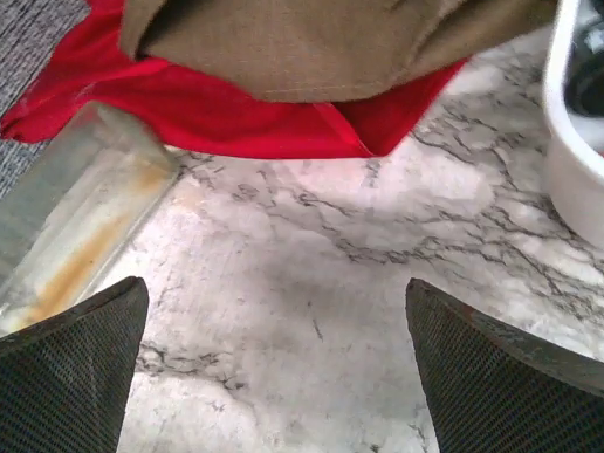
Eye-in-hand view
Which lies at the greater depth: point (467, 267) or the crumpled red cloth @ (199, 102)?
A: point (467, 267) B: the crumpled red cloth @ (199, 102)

B: the crumpled red cloth @ (199, 102)

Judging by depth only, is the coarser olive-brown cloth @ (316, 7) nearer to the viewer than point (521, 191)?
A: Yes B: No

B: No

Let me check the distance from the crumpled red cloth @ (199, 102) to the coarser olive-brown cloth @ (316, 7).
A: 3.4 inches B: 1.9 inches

A: 3.4 inches

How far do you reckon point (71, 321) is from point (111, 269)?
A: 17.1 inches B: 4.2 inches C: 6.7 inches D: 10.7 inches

C: 6.7 inches

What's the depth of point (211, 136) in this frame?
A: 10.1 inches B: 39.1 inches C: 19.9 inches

A: 10.1 inches

